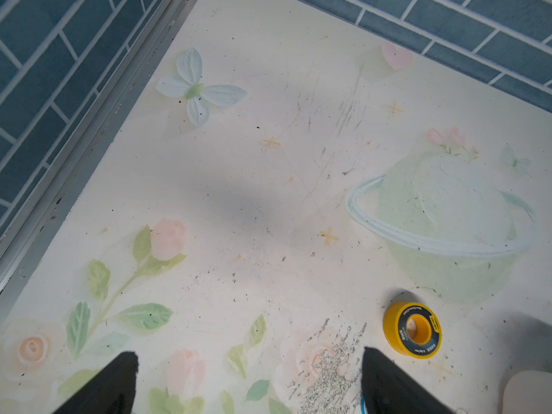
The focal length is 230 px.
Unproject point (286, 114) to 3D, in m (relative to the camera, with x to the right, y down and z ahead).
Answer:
(0.012, -0.120, 0.338)

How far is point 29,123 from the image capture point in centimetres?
24.8

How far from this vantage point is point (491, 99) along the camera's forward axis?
0.435m

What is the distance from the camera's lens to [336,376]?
250 millimetres

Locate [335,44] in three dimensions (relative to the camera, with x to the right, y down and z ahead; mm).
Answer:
(91, -240, 399)

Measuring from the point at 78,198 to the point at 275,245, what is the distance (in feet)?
0.772

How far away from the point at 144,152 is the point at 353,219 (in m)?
0.276

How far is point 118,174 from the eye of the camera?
0.860ft

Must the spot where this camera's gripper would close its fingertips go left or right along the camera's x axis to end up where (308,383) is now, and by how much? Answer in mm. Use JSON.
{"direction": "right", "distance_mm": 45}

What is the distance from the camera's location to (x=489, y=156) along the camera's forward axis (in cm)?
39.4

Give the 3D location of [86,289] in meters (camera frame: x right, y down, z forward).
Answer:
(-0.201, 0.081, 0.219)

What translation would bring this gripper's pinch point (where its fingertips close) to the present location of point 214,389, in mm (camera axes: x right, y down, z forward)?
(-51, 117, 128)

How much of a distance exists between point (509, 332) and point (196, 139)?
449 mm

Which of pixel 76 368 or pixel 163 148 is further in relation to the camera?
pixel 163 148

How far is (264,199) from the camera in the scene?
29.2 cm

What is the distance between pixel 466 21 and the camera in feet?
1.304

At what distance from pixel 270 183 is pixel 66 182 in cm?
25.7

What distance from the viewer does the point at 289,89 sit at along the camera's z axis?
0.351m

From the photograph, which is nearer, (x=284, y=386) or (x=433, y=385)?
(x=284, y=386)

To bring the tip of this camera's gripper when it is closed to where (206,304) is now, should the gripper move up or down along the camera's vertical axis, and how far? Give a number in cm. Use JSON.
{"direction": "down", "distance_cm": 4.4}

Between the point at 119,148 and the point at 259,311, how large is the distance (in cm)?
25.2

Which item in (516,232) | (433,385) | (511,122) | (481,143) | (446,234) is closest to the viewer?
(433,385)

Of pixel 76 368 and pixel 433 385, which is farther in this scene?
pixel 433 385

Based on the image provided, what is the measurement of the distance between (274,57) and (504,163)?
1.228 ft

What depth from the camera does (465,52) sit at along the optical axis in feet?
1.383

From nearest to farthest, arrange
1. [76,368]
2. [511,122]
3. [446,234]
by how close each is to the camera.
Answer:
1. [76,368]
2. [446,234]
3. [511,122]

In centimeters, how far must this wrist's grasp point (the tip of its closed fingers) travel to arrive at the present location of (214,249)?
17.9
